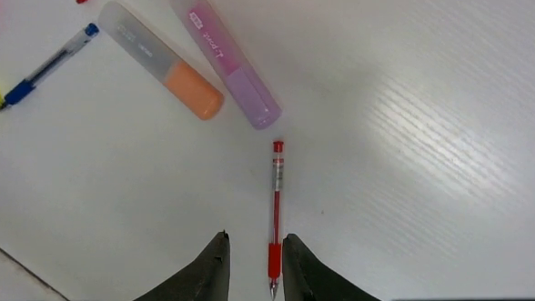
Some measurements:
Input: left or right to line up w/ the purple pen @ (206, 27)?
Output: left
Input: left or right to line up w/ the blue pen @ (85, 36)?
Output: left
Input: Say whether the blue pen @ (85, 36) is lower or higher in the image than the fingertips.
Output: higher
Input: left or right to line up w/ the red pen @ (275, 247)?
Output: right
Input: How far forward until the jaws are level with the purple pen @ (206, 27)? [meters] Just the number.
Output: 0.18
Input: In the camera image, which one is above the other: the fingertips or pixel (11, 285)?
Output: the fingertips
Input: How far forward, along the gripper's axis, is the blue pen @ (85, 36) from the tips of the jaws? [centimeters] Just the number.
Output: 20
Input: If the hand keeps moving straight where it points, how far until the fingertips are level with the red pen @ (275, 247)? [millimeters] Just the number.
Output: 76
